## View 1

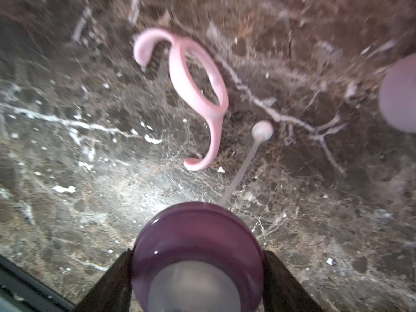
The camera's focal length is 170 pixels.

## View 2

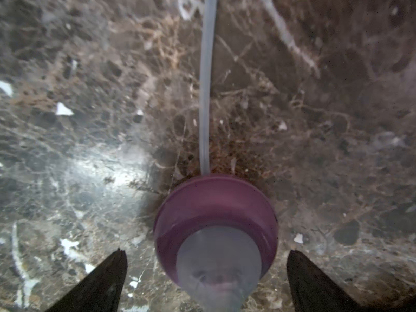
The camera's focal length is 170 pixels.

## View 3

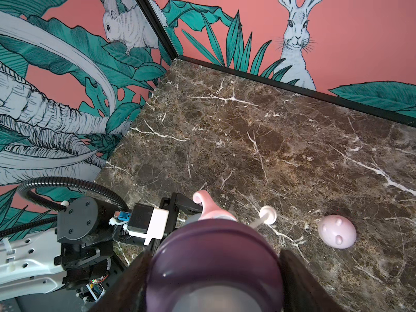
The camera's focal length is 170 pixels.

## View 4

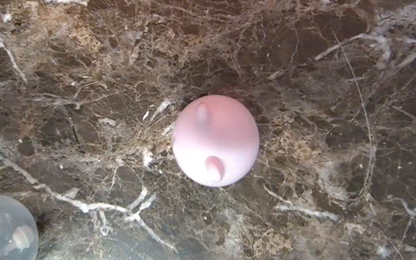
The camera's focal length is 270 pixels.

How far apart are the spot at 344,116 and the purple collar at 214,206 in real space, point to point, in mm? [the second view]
approx. 79 millimeters
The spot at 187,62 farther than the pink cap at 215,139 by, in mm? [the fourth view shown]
approx. 52 millimeters
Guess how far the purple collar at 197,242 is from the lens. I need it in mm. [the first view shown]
approx. 70 millimeters
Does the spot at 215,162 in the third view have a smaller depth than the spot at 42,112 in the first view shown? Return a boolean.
false
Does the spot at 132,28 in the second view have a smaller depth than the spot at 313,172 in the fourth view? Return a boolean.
true
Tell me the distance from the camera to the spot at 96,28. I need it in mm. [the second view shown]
approx. 78 millimeters
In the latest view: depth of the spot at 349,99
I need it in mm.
approx. 235 millimeters
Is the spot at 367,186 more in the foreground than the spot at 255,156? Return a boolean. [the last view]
false
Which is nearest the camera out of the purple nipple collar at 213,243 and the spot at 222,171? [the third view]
the purple nipple collar at 213,243
